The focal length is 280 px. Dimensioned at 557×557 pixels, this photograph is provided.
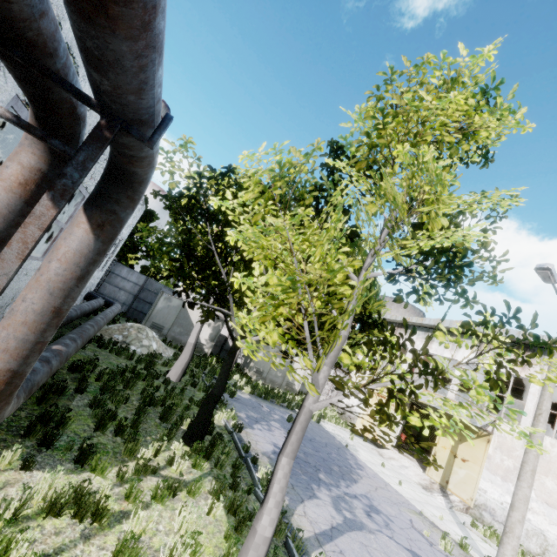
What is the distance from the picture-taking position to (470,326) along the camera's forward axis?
374cm

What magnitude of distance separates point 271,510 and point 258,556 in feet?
1.74

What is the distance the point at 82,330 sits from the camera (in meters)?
8.85

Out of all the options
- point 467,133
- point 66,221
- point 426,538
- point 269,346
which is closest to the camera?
point 467,133

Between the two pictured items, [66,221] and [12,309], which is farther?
[66,221]

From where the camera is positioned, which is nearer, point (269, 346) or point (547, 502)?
point (547, 502)

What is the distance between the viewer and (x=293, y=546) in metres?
5.76

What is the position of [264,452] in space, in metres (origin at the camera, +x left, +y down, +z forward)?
(0.51, 6.22, 9.98)

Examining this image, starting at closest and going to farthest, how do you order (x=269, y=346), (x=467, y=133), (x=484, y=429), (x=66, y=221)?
(x=467, y=133) < (x=66, y=221) < (x=484, y=429) < (x=269, y=346)

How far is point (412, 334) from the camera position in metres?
3.60

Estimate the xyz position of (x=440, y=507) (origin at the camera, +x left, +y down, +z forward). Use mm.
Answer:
(-8014, 11322, 13750)

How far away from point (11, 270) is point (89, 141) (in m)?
1.24

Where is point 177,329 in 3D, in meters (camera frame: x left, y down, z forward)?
(7.64, 3.84, 20.98)

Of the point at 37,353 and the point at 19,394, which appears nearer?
the point at 37,353

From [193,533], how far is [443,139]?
308 inches

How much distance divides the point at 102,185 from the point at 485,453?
2140 cm

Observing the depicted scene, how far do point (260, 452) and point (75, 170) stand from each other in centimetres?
1033

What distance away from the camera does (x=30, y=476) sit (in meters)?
4.52

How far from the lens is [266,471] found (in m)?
8.08

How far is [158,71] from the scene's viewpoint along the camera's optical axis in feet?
7.13

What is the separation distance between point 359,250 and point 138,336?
13634mm

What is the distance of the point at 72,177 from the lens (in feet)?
7.79

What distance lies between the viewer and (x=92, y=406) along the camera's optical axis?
7281mm
